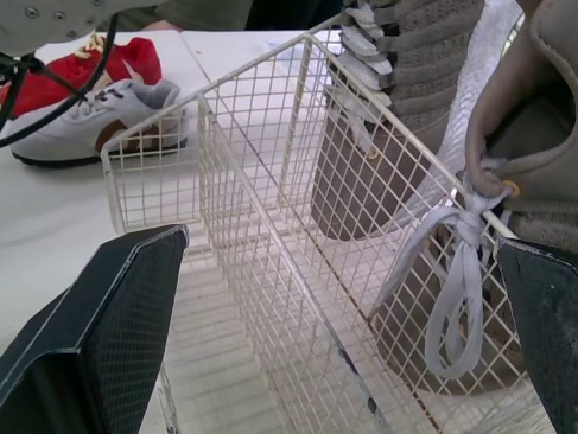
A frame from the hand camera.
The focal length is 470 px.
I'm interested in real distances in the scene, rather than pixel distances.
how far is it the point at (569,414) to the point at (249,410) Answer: approx. 22 centimeters
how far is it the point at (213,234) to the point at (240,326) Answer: approx. 8 centimeters
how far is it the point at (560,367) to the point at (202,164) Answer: approx. 31 centimeters
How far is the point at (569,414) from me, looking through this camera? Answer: approx. 7 centimeters
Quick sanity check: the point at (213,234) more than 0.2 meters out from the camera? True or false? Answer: true
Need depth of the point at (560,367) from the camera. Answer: approx. 7 centimeters
